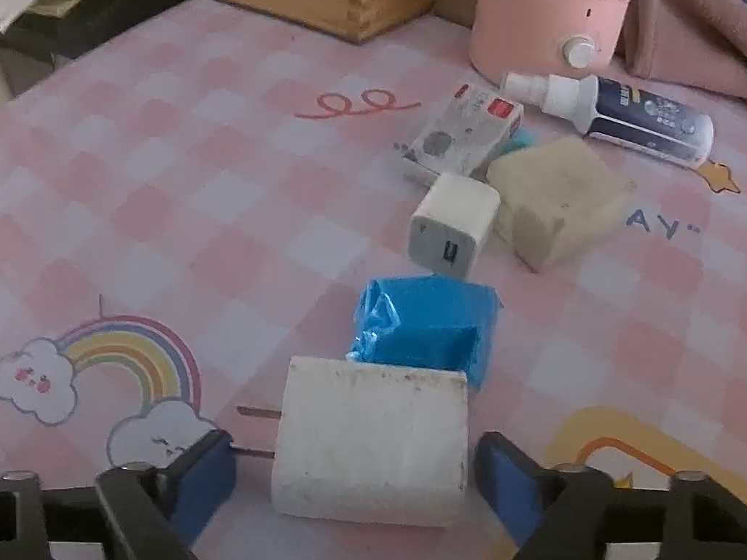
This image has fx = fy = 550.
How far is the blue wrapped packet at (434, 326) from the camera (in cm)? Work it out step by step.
Actual span ≈ 4.4 cm
Edge pixels: (356, 308), (491, 340)
Span in the image = √((491 − 356)² + (340 − 308)²) = 139 px
Distance = focal length × actual span ÷ span in the image = 550 × 4.4 ÷ 139 = 17.4 cm
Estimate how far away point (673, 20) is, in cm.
29.3
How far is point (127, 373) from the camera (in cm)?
17.8
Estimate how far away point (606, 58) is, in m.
0.26
